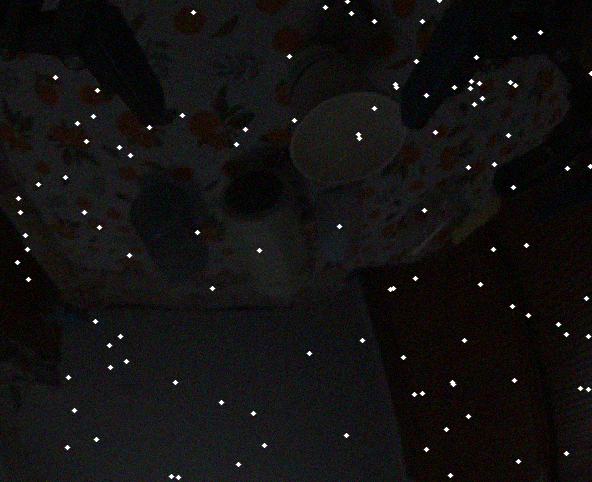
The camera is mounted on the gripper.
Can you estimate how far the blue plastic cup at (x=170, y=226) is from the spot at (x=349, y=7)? Measured in 3D, the distance from the spot at (x=349, y=7) to the blue plastic cup at (x=170, y=226) is 23.5 cm.
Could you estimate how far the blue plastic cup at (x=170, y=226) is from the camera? From the viewpoint of this photo, the blue plastic cup at (x=170, y=226) is 25.0 cm away.
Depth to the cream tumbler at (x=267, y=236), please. Measured from the camera, the cream tumbler at (x=267, y=236) is 25.8 cm away.
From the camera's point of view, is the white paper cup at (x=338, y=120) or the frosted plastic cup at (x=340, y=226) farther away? Of the frosted plastic cup at (x=340, y=226) and the white paper cup at (x=338, y=120), the one with the larger depth is the frosted plastic cup.
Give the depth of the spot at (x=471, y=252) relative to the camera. The image puts the spot at (x=471, y=252) at a depth of 88.5 cm.
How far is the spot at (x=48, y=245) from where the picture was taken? The spot at (x=48, y=245) is at a depth of 71.6 cm.
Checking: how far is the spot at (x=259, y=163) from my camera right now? The distance between the lens and the spot at (x=259, y=163) is 27.5 cm.
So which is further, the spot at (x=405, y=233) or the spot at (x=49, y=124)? Checking the spot at (x=405, y=233) against the spot at (x=49, y=124), the farther from the camera turns out to be the spot at (x=405, y=233).
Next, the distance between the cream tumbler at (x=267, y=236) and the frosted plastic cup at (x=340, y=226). Measured point to point, the cream tumbler at (x=267, y=236) and the frosted plastic cup at (x=340, y=226) are 9.4 cm apart.
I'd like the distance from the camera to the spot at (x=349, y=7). Judging by eye, the spot at (x=349, y=7) is 15.1 cm from the camera.
